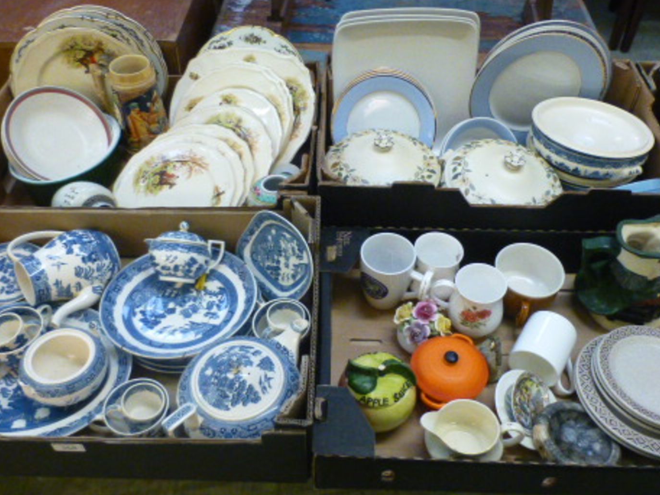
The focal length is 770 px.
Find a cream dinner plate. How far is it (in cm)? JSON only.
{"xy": [176, 177], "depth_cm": 116.7}
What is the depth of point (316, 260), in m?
1.074
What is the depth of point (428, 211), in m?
1.141
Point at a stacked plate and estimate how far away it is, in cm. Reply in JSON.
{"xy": [82, 52], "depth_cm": 131.1}
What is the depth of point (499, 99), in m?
1.341
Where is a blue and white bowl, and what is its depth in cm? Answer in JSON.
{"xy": [590, 139], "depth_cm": 122.8}
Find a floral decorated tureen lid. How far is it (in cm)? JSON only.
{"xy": [501, 175], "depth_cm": 116.4}
